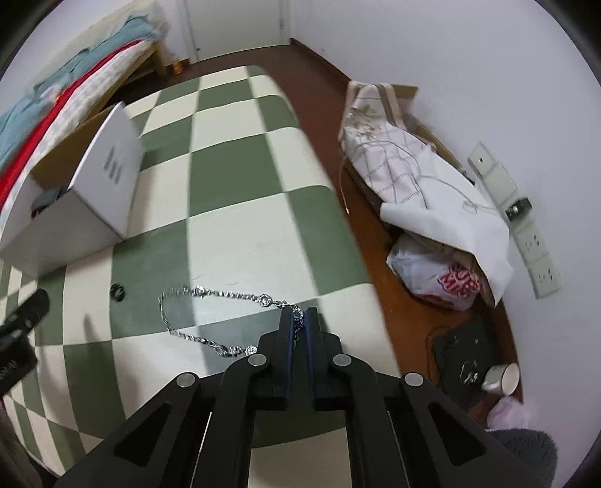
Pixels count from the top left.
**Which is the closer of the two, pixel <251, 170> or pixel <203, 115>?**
Pixel <251, 170>.

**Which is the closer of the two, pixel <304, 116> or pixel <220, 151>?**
Pixel <220, 151>.

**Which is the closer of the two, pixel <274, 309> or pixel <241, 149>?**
Pixel <274, 309>.

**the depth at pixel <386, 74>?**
69.2cm.

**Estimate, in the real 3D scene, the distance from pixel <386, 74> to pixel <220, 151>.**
93.1cm.

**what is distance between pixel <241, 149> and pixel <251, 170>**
3.0cm.

